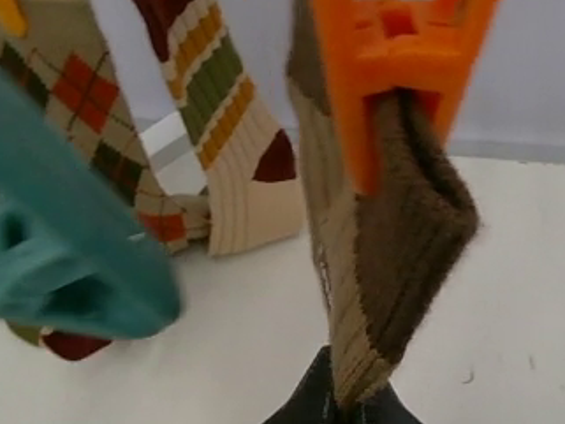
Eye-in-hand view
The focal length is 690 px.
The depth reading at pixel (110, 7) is 594 mm.
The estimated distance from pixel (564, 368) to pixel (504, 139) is 220 mm.
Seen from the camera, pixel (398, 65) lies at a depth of 85 mm.
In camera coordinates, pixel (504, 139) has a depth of 570 mm.
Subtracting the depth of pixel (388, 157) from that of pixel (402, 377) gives 351 mm.
